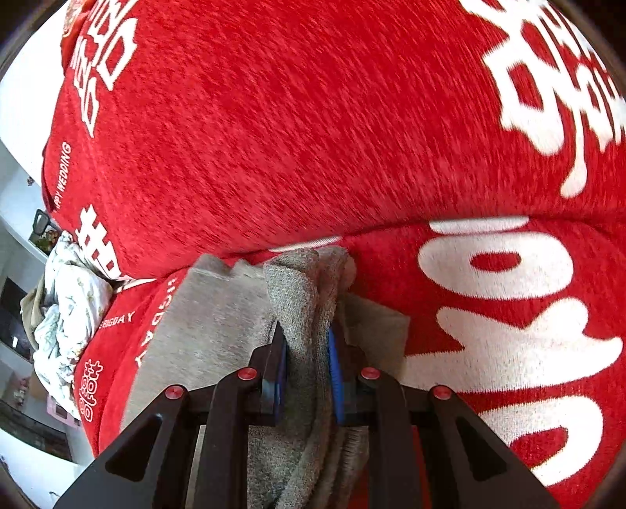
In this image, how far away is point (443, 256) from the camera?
0.560 feet

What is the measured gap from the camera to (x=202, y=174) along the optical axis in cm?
18.2

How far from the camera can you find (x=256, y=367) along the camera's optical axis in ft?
0.28

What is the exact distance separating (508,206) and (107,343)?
76.2 centimetres

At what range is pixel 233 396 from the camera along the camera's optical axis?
0.07 metres

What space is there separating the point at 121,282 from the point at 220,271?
0.65m

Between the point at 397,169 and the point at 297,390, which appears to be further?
the point at 397,169

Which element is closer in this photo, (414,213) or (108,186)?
(414,213)

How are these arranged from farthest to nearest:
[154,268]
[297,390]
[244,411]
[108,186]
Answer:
[154,268]
[108,186]
[297,390]
[244,411]

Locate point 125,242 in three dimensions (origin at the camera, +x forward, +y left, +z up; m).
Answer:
(0.341, 0.326, 0.045)

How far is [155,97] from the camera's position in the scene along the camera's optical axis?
0.458ft

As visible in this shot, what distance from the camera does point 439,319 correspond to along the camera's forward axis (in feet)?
0.47

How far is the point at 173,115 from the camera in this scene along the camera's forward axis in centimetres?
14.9

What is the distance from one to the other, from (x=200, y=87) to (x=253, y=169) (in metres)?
0.08

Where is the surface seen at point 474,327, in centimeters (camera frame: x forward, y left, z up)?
(12.6, -10.9, -3.9)

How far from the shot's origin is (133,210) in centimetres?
25.0

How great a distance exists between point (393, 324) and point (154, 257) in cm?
36.7
